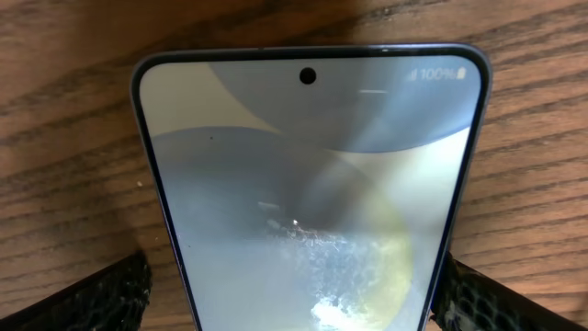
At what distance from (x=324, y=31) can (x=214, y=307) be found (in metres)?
0.086

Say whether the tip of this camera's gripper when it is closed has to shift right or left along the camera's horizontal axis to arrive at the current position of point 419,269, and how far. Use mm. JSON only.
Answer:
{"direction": "right", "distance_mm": 37}

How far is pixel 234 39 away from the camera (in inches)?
2.55

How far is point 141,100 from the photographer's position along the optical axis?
0.214ft

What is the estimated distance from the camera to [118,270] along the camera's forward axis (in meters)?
0.080

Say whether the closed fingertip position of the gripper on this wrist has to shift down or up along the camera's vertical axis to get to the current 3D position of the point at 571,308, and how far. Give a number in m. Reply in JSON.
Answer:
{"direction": "down", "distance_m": 0.017}

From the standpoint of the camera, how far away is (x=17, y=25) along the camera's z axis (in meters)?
0.063

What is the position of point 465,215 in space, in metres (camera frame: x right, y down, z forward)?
(0.050, 0.015, 0.087)

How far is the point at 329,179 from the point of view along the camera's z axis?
7.2cm

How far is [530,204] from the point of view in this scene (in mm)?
86

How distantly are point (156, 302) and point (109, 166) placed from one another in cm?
5.4

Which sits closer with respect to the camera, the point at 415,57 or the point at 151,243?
the point at 415,57

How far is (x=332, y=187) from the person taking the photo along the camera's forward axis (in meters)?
0.073

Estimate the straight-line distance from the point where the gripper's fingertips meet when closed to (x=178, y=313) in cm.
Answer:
4.7

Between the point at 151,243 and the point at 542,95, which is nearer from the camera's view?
the point at 542,95

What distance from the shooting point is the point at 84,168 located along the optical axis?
0.260 ft

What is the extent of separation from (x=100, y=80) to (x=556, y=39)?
0.103 meters

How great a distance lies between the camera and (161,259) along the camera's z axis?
95mm

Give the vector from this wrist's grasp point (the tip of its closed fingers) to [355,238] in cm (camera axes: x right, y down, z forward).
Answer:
(1.7, -1.4, -1.5)

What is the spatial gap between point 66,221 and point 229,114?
64mm

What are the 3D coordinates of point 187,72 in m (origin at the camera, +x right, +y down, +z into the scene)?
(-0.022, -0.019, 0.062)

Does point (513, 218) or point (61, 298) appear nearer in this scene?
point (61, 298)

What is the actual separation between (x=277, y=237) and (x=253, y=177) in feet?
0.063

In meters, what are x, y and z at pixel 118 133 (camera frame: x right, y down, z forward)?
(-0.045, -0.008, 0.075)

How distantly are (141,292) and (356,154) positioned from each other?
0.254 ft
